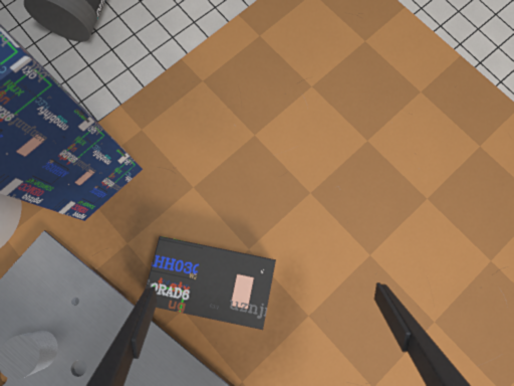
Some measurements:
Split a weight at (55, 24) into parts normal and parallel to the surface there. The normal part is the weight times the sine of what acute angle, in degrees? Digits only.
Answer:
0
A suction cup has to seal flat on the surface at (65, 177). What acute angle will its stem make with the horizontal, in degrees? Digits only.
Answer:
0
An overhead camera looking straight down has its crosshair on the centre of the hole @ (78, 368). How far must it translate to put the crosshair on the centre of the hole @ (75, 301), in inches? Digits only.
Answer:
1.6
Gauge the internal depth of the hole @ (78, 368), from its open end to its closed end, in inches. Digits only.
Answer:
0.2
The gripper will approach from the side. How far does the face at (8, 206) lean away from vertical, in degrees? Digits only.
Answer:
7
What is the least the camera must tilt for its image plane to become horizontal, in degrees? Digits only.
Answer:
13
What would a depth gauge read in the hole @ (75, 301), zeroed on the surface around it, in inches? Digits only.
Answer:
0.2
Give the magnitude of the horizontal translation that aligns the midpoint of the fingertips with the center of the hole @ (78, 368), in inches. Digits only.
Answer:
4.8
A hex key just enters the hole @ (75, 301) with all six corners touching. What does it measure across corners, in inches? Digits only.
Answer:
0.2
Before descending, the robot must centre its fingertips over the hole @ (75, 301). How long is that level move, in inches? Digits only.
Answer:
4.7
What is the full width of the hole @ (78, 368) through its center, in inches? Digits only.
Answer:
0.4
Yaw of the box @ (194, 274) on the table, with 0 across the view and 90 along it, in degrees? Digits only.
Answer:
11
